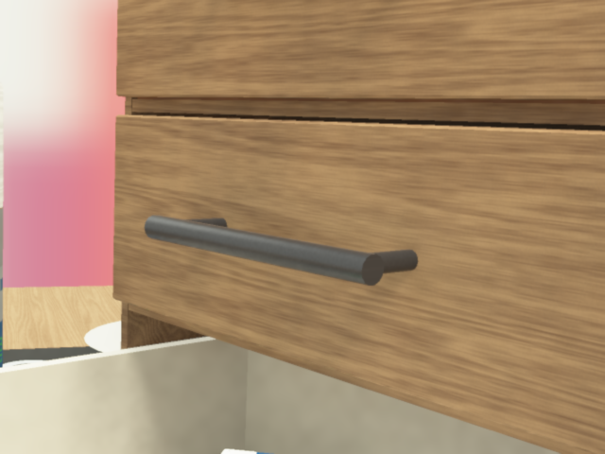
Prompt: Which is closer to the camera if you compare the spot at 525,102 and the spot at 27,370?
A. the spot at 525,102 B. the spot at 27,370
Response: A

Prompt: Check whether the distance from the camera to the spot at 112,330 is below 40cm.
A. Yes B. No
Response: B

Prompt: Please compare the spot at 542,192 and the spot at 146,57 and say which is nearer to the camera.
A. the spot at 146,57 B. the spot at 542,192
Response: B

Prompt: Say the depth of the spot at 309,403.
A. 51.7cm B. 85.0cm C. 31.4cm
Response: A

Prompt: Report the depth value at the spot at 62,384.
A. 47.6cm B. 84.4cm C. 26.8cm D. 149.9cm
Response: A

